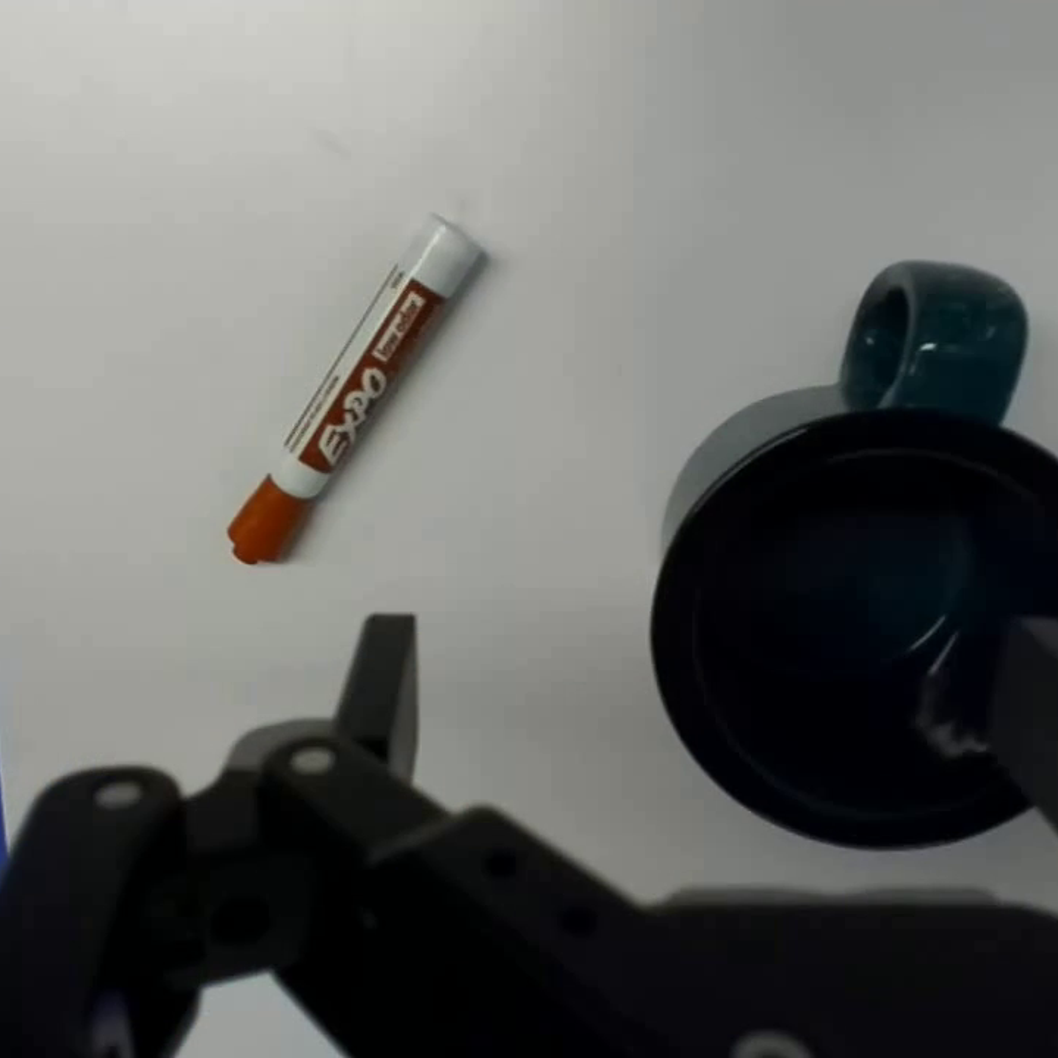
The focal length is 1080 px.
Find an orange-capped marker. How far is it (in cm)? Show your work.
Position in the image: (359, 388)
Opposite edges: (238, 560), (462, 230)
Size in the image = √((462 - 238)² + (560 - 230)²) = 399 px
Actual size ≈ 12.2 cm
Distance = focal length × actual size / size in the image = 1080 × 12.2 / 399 = 33.0 cm
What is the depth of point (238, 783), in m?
0.117
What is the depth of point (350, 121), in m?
0.309
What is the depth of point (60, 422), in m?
0.341
